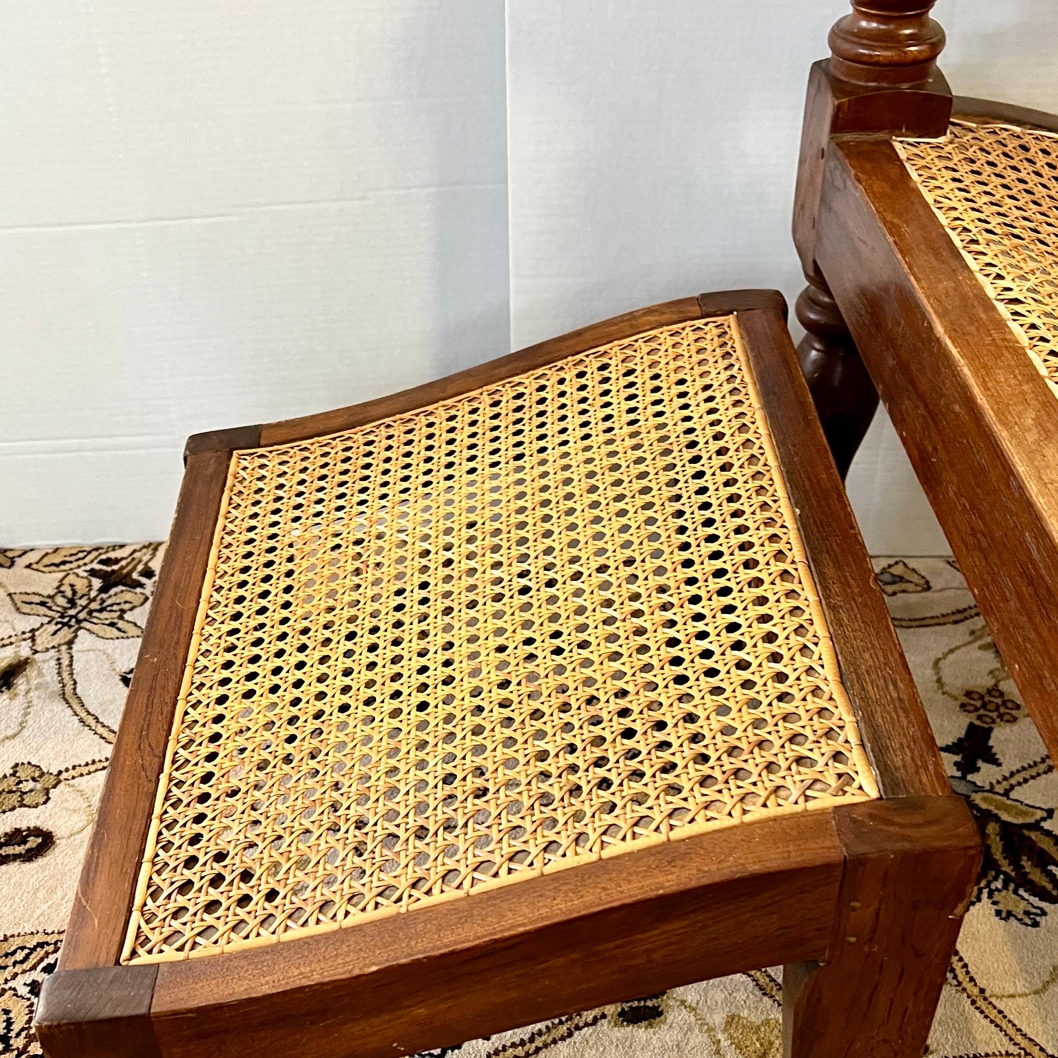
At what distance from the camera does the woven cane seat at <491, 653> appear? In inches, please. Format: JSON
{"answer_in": 38.9}
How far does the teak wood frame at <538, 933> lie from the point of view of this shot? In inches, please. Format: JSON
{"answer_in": 33.8}
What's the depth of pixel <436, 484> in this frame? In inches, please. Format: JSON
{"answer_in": 43.8}
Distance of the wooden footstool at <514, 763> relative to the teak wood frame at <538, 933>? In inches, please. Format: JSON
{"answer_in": 3.9}
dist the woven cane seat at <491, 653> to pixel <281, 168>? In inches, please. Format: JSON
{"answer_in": 17.9}
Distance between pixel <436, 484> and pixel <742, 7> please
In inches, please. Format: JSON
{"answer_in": 13.8}
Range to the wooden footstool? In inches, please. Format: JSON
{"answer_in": 36.6}
